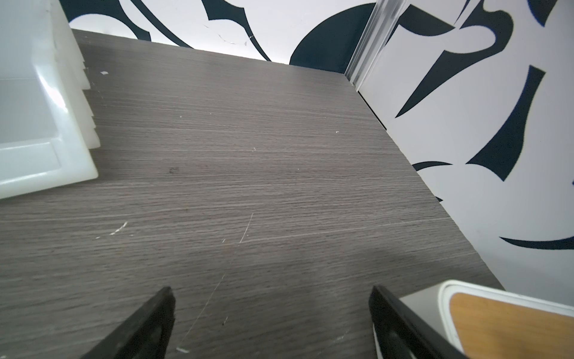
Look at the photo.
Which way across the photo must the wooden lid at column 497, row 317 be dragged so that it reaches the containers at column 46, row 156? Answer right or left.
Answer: Left
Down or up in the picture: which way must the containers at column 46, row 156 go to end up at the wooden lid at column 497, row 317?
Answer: Down
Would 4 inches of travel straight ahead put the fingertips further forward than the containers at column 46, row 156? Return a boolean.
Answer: True
